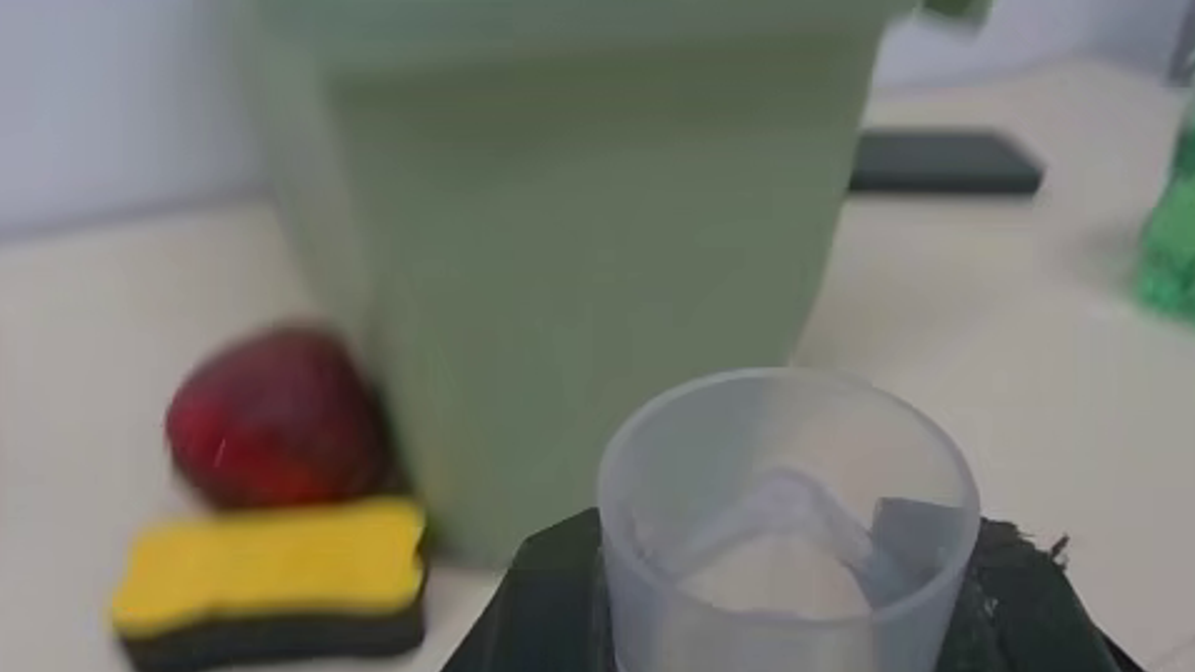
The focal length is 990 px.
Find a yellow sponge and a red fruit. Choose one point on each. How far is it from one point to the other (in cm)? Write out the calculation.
Yellow sponge: pixel (271, 580), depth: about 23.1 cm
Red fruit: pixel (276, 410), depth: about 24.6 cm
Difference across the image: about 4.1 cm
Depth difference = 24.6 - 23.1 = 1.5 cm
Total distance = sqrt(difference across the image^2 + depth difference^2) = sqrt(4.1^2 + 1.5^2) = 4.4 cm
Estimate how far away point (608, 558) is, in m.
0.07
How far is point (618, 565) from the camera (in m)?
0.07
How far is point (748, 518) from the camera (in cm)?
9.2
